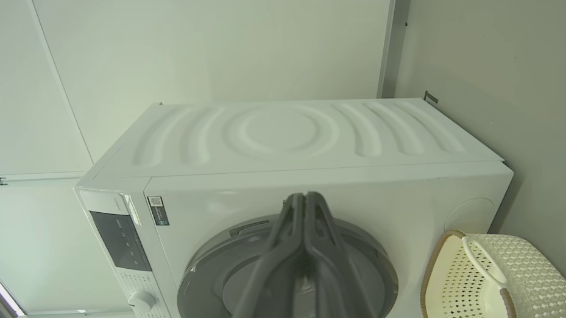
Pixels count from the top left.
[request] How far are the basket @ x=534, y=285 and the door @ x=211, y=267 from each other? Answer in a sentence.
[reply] distance from the basket @ x=534, y=285 to the door @ x=211, y=267 is roughly 55.2 cm
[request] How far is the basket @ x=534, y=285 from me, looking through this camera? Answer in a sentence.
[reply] The basket @ x=534, y=285 is at a depth of 43.1 cm.
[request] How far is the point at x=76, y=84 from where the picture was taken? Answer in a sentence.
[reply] The point at x=76, y=84 is at a depth of 109.6 cm.
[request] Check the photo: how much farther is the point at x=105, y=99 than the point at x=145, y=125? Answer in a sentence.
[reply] In this image, the point at x=105, y=99 is behind the point at x=145, y=125 by roughly 40.1 cm.
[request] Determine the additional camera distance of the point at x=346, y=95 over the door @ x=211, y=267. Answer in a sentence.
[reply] The point at x=346, y=95 sits deeper in the scene than the door @ x=211, y=267, by 53.3 cm.
